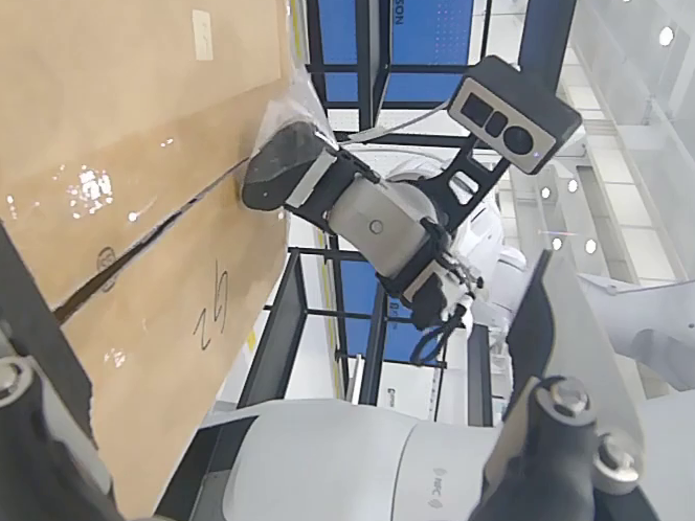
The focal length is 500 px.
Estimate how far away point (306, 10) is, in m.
2.903
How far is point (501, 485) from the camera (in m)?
0.072
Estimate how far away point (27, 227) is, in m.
0.121
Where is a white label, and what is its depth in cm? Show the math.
Position in the image: (201, 18)
Edge pixels: (201, 9), (203, 59)
Size in pixels = √((203 − 201)² + (59 − 9)²) = 50 px
Real size ≈ 2.1 cm
Depth = focal length × real size / size in pixels = 500 × 2.1 / 50 = 21.0 cm
